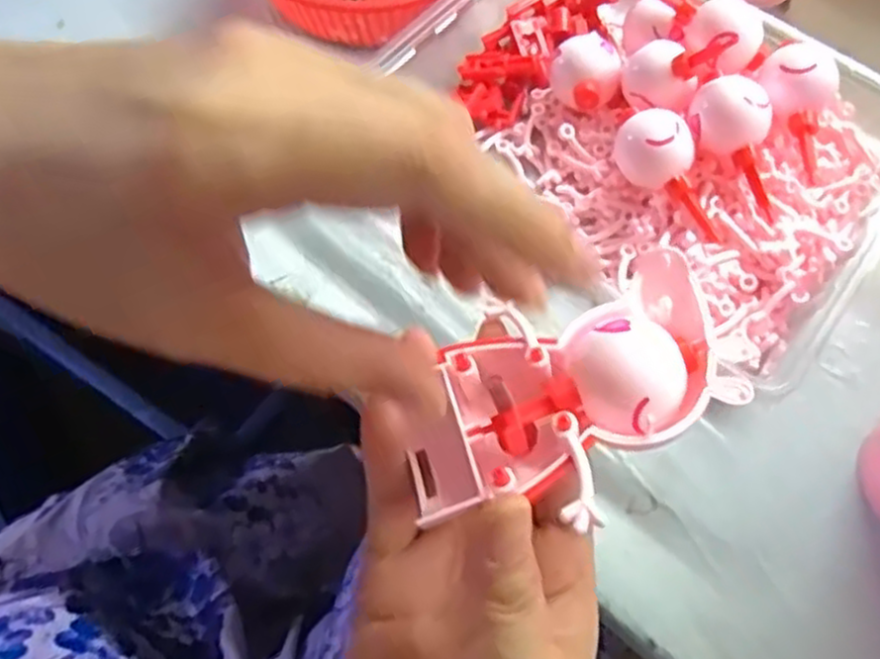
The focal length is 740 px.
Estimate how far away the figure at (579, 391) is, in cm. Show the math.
Opposite edges: (416, 496), (716, 338)
Actual size ≈ 10.1 cm
Size in pixels = √((716 - 416)² + (496 - 338)²) = 339 px
Distance = focal length × actual size / size in pixels = 740 × 10.1 / 339 = 22.0 cm
